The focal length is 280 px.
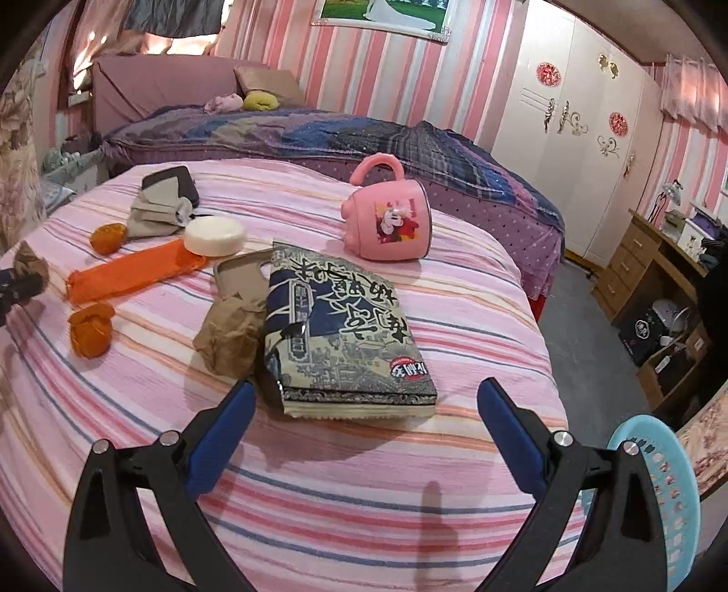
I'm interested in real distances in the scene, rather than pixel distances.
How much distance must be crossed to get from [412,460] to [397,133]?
1.325 meters

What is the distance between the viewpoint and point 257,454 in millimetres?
114

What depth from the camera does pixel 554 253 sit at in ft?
2.387

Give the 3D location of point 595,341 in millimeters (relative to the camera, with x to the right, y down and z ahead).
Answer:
(1277, 237, 1145)

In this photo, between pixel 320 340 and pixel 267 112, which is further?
pixel 267 112

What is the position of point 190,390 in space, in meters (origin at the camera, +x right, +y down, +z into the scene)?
(-0.097, 0.051, 0.129)

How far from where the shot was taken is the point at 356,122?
128.7 cm

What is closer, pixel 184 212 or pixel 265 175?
pixel 184 212

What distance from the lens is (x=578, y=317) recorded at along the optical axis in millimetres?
1292

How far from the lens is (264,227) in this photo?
0.273m

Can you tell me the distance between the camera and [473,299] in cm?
23.6

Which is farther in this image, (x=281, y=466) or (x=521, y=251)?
(x=521, y=251)

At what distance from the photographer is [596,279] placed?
183.7 cm

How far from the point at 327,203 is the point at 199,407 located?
0.273m

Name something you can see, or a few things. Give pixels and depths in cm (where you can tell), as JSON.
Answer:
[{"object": "blue-patterned book", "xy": [346, 333], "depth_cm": 15.0}, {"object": "pink plastic cartoon mug", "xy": [387, 223], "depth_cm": 23.0}, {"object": "light blue perforated plastic basket", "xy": [660, 497]}]

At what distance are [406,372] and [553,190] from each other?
239.2 centimetres

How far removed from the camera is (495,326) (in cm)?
21.4

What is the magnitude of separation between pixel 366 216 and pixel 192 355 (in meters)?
0.173
